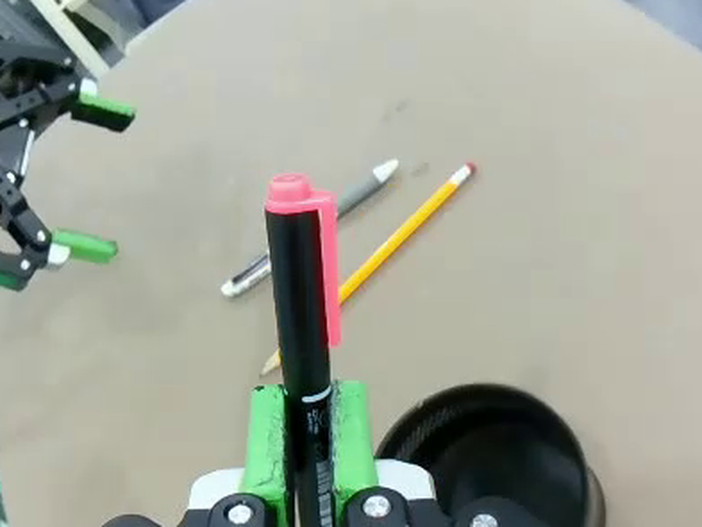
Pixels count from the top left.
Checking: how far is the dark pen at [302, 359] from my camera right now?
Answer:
13 centimeters
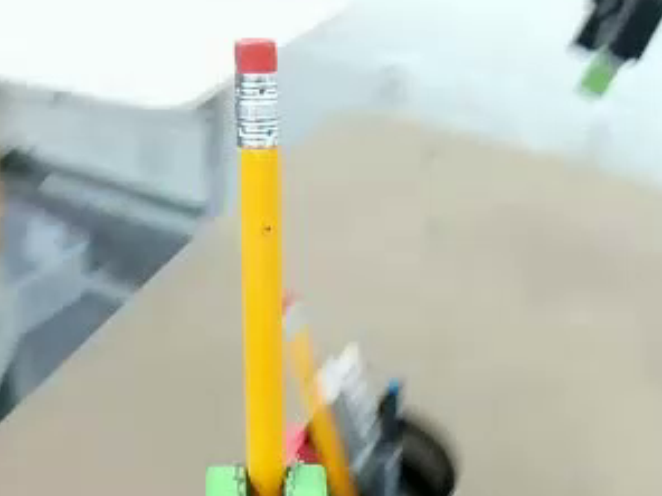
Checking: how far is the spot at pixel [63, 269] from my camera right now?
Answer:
194 centimeters
